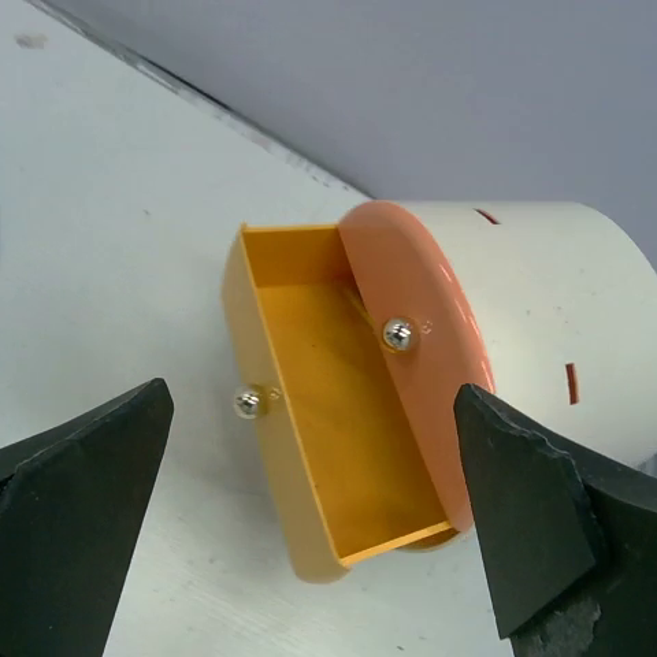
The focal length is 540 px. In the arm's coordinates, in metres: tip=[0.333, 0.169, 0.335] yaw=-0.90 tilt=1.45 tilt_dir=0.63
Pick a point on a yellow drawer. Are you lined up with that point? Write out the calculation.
Yellow drawer: pixel (348, 475)
Going straight down, the gripper lands at: (199, 565)
Error right in the picture ≈ 0.085 m
Error up in the picture ≈ 0.050 m
Picture right, in the arm's axes = (cos(yaw), sin(yaw)) = (cos(-0.90), sin(-0.90)) = (0.622, -0.783)
Picture up, in the arm's axes = (-sin(yaw), cos(yaw)) = (0.783, 0.622)
Move = error right × picture right + error up × picture up = 0.085 × (0.622, -0.783) + 0.050 × (0.783, 0.622) = (0.092, -0.035) m
Target = tip + move = (0.333, 0.169) + (0.092, -0.035) = (0.425, 0.134) m
Distance to move = √(0.092² + (-0.035)²) = 0.098 m
Lined up (within 0.02 m)? 0.098 ≥ 0.02, so no
